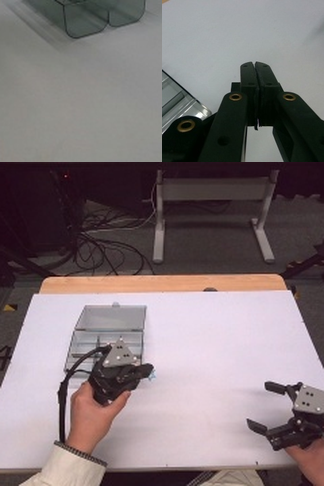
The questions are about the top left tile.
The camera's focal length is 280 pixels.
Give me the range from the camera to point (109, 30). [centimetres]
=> around 37.1 cm
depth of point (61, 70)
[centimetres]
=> around 29.3 cm
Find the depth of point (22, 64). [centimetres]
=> around 30.5 cm
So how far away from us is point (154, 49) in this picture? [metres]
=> around 0.323 m
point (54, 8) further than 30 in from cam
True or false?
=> false
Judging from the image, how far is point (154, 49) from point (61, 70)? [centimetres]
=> around 11.3 cm
